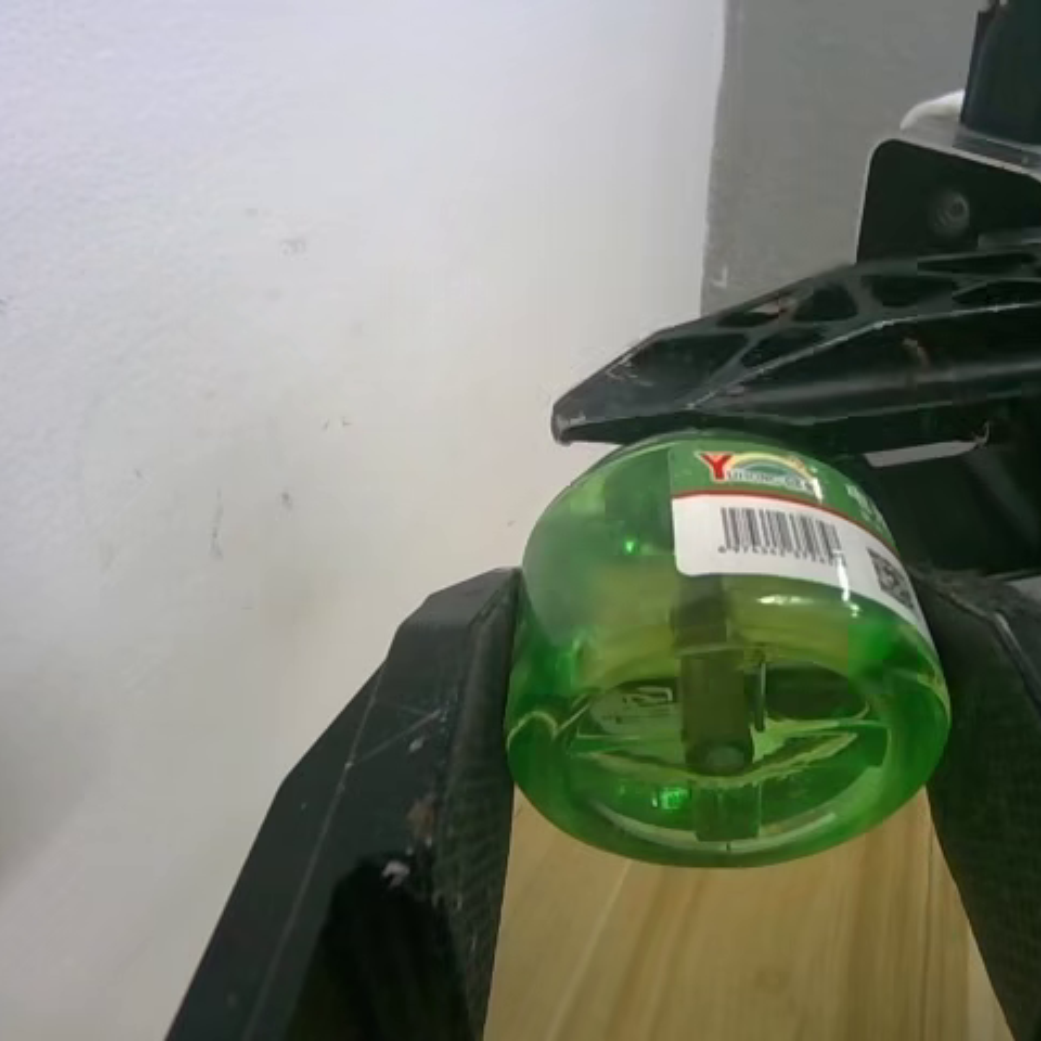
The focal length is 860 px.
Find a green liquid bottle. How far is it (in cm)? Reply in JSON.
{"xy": [729, 699], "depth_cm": 7.6}
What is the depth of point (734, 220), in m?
0.69
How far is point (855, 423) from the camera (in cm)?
9.6
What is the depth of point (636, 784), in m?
0.08
